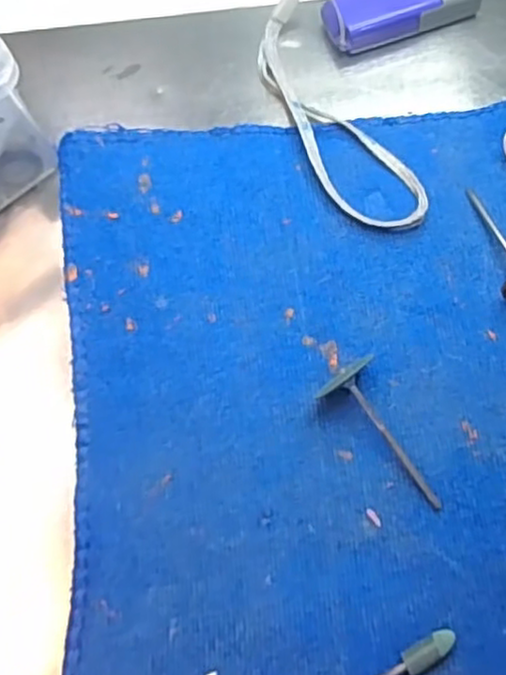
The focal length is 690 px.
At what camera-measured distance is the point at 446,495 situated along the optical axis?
0.206 meters

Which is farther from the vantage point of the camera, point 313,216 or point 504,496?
point 313,216

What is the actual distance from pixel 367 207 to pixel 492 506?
102 millimetres

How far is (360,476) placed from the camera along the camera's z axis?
211 mm

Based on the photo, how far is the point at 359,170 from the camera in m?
0.237

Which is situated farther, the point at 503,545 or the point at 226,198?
the point at 226,198

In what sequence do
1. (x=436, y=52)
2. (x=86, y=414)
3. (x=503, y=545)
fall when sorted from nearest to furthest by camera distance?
(x=503, y=545) < (x=86, y=414) < (x=436, y=52)

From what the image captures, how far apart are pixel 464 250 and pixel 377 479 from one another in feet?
0.258

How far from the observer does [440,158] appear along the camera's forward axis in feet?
0.768

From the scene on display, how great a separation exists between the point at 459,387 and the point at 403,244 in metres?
0.050

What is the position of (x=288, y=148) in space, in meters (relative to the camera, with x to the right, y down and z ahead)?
(0.013, -0.068, 0.240)

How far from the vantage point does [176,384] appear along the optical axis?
0.736 feet

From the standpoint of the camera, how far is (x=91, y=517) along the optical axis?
215mm

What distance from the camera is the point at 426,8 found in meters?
0.239

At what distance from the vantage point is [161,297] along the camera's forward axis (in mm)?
232

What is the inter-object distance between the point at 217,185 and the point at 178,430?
0.083m

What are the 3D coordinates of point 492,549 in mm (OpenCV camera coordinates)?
(68, 58, 201)

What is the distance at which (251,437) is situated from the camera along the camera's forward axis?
218mm

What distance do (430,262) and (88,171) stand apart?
0.124 meters

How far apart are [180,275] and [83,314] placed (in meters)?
0.033

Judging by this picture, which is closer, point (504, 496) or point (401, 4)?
point (504, 496)

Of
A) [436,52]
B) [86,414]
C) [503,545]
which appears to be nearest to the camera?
[503,545]

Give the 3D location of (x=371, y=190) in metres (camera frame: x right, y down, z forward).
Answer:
(0.041, -0.052, 0.234)
